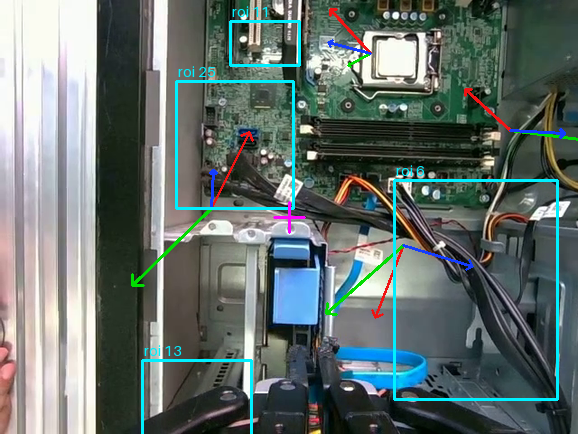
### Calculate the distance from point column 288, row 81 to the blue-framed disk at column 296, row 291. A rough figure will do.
7 in

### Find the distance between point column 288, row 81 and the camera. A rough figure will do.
10 in

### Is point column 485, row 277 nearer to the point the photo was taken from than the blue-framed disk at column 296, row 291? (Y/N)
N

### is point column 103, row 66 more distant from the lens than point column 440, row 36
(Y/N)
N

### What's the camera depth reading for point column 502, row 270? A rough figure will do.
10 in

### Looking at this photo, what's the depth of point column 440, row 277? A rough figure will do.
13 in

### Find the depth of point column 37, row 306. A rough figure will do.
13 in

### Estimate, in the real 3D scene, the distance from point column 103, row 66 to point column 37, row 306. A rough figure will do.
11 in

